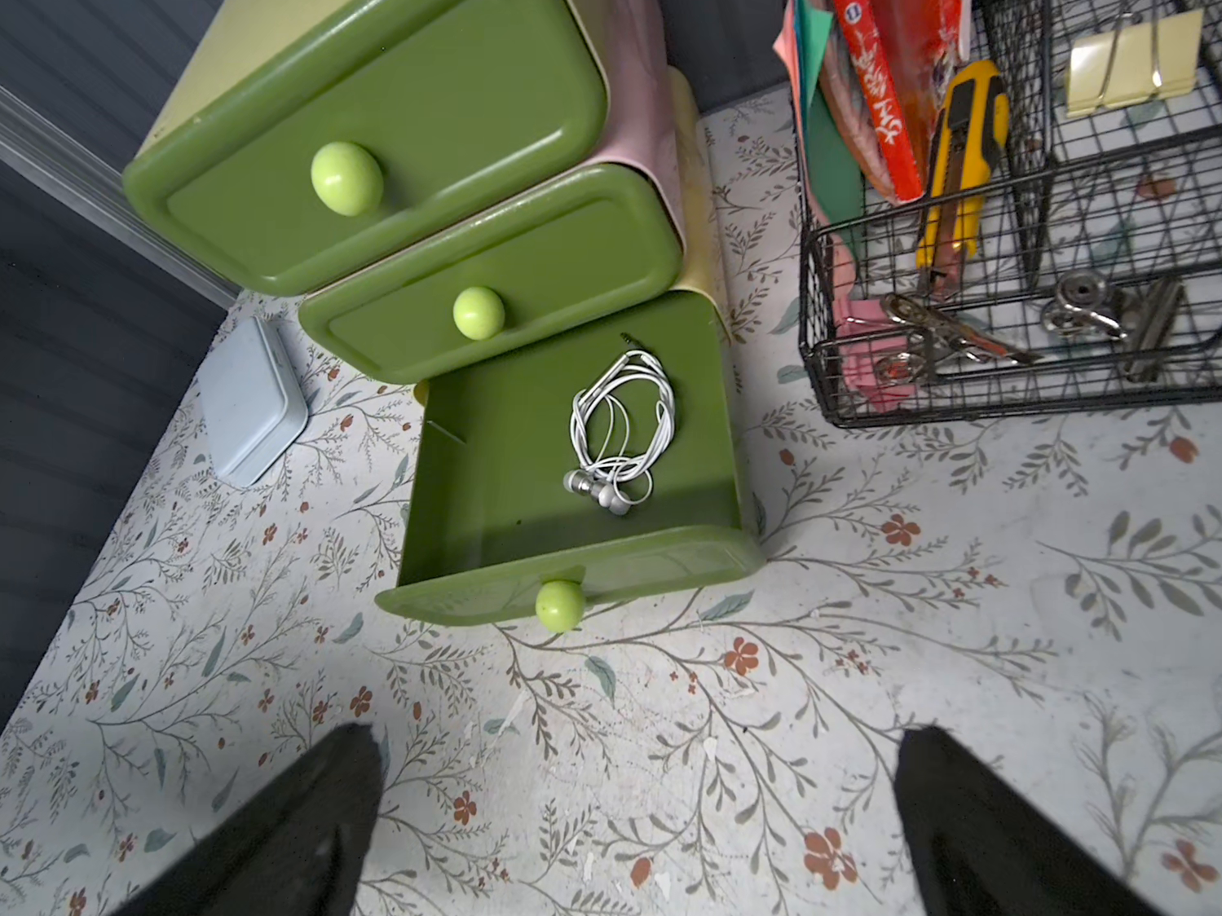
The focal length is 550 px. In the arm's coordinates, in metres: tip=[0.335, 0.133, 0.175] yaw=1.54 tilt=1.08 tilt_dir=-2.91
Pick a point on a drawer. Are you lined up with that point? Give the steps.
Drawer: at (447, 68)
Going straight down, the gripper lands at: (819, 787)
Error right in the picture ≈ -0.054 m
Error up in the picture ≈ 0.180 m
Picture right, in the arm's axes = (cos(yaw), sin(yaw)) = (cos(1.54), sin(1.54)) = (0.031, 1.000)
Picture up, in the arm's axes = (-sin(yaw), cos(yaw)) = (-1.000, 0.031)
Move = error right × picture right + error up × picture up = -0.054 × (0.031, 1.000) + 0.180 × (-1.000, 0.031) = (-0.182, -0.048) m
Target = tip + move = (0.335, 0.133) + (-0.182, -0.048) = (0.153, 0.085) m
Length of the move = √((-0.182)² + (-0.048)²) = 0.188 m
Lined up (within 0.02 m)? 0.188 ≥ 0.02, so no
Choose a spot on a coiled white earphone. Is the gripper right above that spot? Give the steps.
Coiled white earphone: at (604, 473)
Going straight down, the gripper lands at: (819, 787)
Error right in the picture ≈ -0.098 m
Error up in the picture ≈ 0.146 m
Picture right, in the arm's axes = (cos(yaw), sin(yaw)) = (cos(1.54), sin(1.54)) = (0.031, 1.000)
Picture up, in the arm's axes = (-sin(yaw), cos(yaw)) = (-1.000, 0.031)
Move = error right × picture right + error up × picture up = -0.098 × (0.031, 1.000) + 0.146 × (-1.000, 0.031) = (-0.149, -0.093) m
Target = tip + move = (0.335, 0.133) + (-0.149, -0.093) = (0.186, 0.040) m
Length of the move = √((-0.149)² + (-0.093)²) = 0.176 m
Lined up (within 0.02 m)? 0.176 ≥ 0.02, so no
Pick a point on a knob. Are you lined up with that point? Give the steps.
Knob: at (349, 180)
Going straight down, the gripper lands at: (819, 787)
Error right in the picture ≈ -0.104 m
Error up in the picture ≈ 0.169 m
Picture right, in the arm's axes = (cos(yaw), sin(yaw)) = (cos(1.54), sin(1.54)) = (0.031, 1.000)
Picture up, in the arm's axes = (-sin(yaw), cos(yaw)) = (-1.000, 0.031)
Move = error right × picture right + error up × picture up = -0.104 × (0.031, 1.000) + 0.169 × (-1.000, 0.031) = (-0.172, -0.099) m
Target = tip + move = (0.335, 0.133) + (-0.172, -0.099) = (0.163, 0.034) m
Length of the move = √((-0.172)² + (-0.099)²) = 0.198 m
Lined up (within 0.02 m)? 0.198 ≥ 0.02, so no
